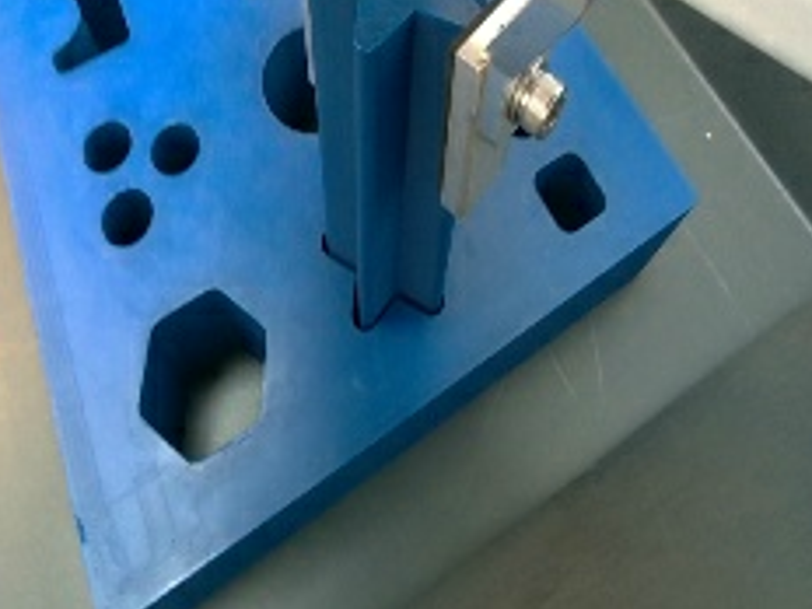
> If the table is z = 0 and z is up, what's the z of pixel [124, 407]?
about 49 mm
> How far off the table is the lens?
about 222 mm
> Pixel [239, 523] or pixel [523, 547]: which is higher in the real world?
pixel [239, 523]
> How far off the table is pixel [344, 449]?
about 48 mm
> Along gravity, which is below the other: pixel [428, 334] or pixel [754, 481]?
pixel [754, 481]
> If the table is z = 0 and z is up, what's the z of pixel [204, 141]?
about 50 mm
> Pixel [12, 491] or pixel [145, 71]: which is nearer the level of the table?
pixel [12, 491]
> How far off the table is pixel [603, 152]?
about 48 mm
